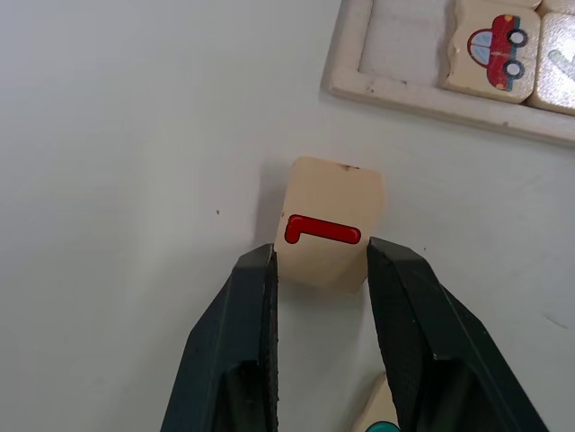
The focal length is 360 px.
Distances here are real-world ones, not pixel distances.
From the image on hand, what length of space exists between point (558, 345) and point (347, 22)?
4.74 inches

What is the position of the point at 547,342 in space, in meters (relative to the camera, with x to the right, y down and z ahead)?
(0.074, 0.036, 0.099)

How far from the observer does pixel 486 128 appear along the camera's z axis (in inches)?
4.48

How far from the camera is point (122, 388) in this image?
96 millimetres

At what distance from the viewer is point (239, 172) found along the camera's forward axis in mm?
111

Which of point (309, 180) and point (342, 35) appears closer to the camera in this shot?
point (309, 180)

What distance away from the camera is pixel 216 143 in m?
0.11

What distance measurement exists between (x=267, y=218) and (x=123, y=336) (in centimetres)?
5.3

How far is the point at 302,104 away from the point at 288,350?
2.99 inches

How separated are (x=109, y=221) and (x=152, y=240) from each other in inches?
0.59

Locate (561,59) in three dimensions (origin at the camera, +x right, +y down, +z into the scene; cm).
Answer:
(9.0, -5.1, 11.4)

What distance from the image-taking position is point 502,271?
10.4 centimetres

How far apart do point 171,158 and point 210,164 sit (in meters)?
0.01

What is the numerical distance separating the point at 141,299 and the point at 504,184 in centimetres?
11.6

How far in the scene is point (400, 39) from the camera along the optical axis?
0.391 ft

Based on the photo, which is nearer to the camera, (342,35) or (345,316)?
(345,316)

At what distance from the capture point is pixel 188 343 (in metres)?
0.07

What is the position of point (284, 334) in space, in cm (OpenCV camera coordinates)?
(-0.1, 3.3, 9.9)

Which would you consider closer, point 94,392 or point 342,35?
point 94,392

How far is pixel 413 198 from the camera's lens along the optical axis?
10.9cm

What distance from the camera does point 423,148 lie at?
113 millimetres
